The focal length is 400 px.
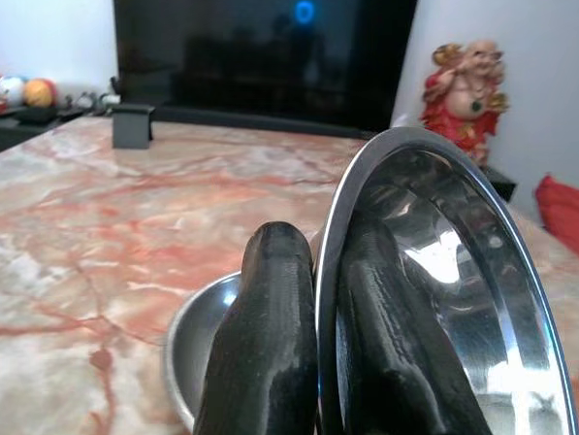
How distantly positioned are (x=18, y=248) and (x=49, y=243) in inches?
1.11

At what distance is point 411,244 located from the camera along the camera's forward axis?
0.170 metres

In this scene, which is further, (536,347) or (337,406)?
(536,347)

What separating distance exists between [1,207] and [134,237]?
0.186 m

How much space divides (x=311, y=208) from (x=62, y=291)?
13.28 inches

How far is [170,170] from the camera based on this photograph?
0.658m

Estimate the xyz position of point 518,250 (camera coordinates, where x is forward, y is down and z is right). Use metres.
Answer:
(0.178, 0.015, 0.104)

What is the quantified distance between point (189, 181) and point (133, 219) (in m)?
0.154

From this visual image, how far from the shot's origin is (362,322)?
6.3 centimetres

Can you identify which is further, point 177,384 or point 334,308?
point 177,384

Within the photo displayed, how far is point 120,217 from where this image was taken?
1.592ft

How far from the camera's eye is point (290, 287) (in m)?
0.066

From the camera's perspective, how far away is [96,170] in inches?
24.59

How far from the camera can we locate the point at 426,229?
0.172 metres

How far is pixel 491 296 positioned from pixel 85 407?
25.1 centimetres

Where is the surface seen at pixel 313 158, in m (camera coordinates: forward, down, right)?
(0.806, -0.121, 0.049)

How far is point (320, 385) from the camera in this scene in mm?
66

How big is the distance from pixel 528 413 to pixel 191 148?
0.726 m

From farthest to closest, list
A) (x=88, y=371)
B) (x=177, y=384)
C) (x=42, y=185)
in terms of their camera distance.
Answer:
(x=42, y=185) → (x=88, y=371) → (x=177, y=384)

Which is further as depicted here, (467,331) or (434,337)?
(467,331)

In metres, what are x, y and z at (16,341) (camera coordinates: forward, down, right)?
(0.292, 0.094, -0.207)

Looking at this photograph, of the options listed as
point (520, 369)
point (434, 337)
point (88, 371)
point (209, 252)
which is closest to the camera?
point (434, 337)

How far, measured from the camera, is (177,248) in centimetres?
43.5
